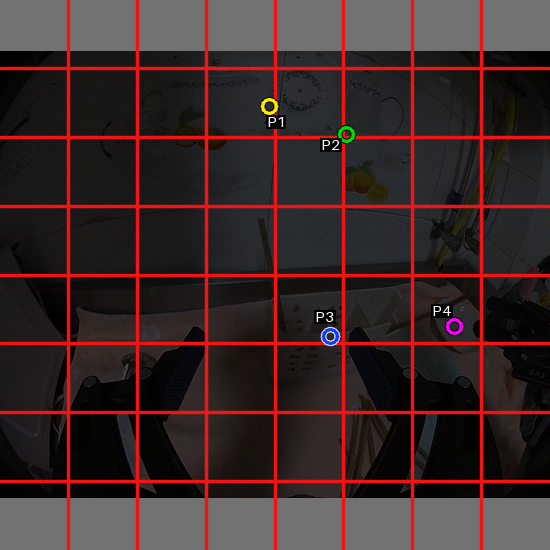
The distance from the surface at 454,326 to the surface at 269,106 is 0.62 meters.
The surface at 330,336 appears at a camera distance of 0.22 meters.
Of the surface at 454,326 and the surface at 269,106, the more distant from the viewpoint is the surface at 454,326.
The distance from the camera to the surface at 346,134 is 0.23 meters.
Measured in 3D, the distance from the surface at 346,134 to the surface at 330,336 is 0.26 meters.
